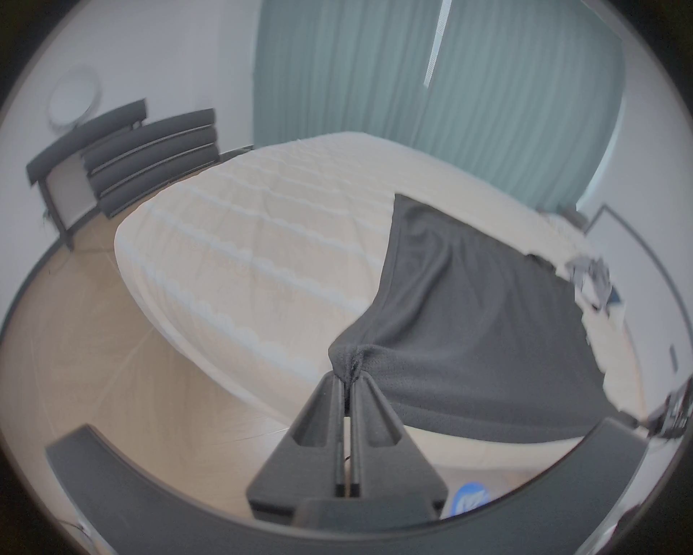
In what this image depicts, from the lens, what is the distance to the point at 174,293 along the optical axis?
0.539 feet

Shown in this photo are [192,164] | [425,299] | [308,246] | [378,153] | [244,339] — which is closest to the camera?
[244,339]

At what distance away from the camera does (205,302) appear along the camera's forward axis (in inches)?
6.45

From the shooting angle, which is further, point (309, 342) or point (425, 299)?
point (425, 299)

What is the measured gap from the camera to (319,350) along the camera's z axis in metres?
0.158

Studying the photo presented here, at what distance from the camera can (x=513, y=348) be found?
0.175 metres

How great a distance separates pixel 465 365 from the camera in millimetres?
153

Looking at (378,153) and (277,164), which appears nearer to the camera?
(277,164)

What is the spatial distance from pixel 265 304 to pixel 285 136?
6.997ft

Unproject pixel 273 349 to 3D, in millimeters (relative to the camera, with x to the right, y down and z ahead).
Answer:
(-63, 63, 153)

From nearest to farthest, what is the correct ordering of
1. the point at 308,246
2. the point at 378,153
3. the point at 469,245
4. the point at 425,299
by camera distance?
1. the point at 425,299
2. the point at 308,246
3. the point at 469,245
4. the point at 378,153

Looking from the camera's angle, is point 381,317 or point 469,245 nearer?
point 381,317

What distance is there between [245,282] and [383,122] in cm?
174.7

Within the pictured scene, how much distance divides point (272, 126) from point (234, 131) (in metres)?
0.396

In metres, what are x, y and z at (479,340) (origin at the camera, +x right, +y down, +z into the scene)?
(0.150, 0.070, 0.175)

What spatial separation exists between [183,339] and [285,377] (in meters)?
0.155

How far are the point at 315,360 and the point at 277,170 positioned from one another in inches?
16.06

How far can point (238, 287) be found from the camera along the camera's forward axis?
177 mm

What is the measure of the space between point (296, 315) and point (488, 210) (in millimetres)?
708

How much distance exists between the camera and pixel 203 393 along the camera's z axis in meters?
0.407

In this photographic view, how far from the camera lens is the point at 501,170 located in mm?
1148

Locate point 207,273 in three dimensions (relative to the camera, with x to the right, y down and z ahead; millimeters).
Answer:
(-153, -5, 179)

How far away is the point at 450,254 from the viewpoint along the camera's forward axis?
26.3cm
